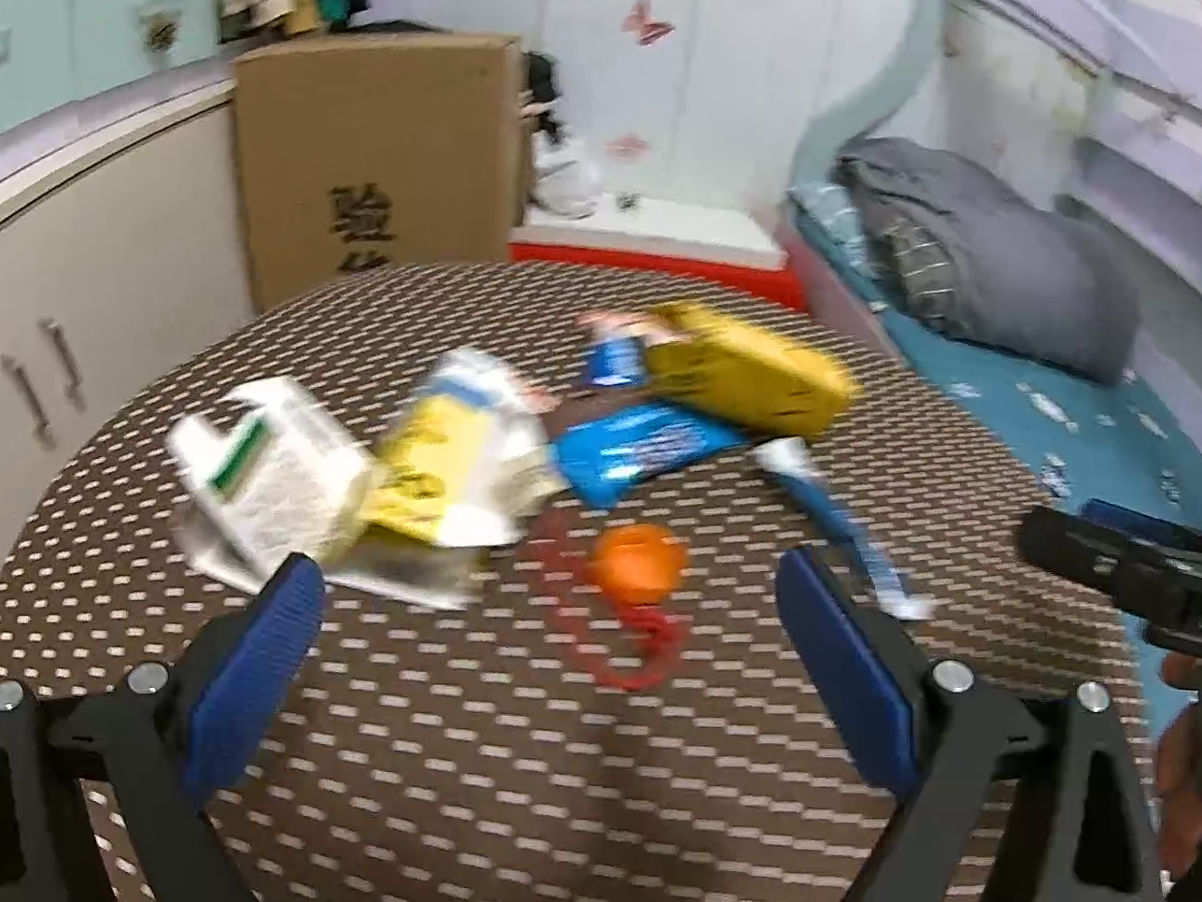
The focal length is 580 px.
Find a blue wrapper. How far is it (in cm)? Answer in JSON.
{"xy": [642, 450], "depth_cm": 24.2}
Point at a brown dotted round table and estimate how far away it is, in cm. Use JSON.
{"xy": [450, 753], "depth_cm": 14.9}
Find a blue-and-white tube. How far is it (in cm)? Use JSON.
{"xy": [842, 520], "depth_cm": 22.2}
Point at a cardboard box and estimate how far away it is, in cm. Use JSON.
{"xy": [375, 164], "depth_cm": 80.5}
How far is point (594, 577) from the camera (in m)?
0.209
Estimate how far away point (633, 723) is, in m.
0.162
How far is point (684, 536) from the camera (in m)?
0.227
